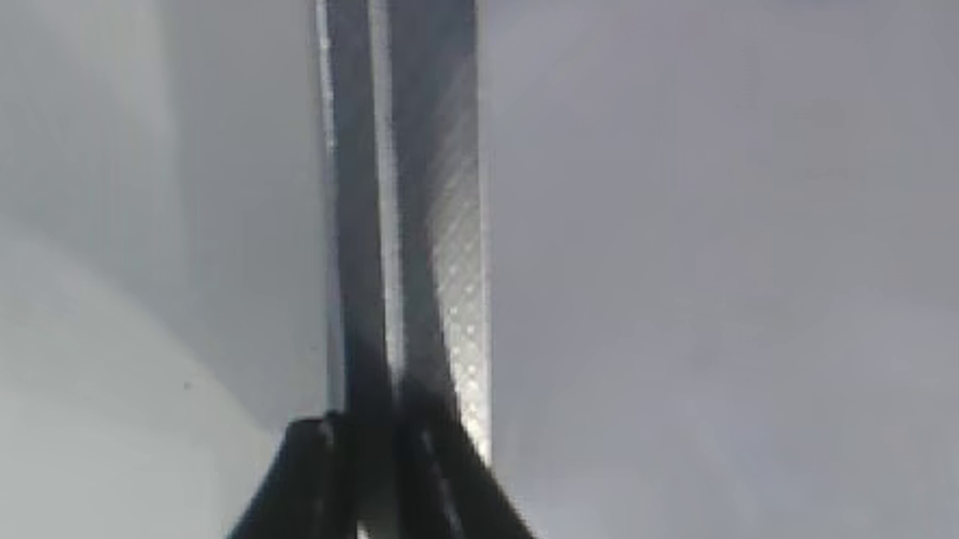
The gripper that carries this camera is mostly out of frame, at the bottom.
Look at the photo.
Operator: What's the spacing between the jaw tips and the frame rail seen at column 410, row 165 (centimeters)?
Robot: 4.4
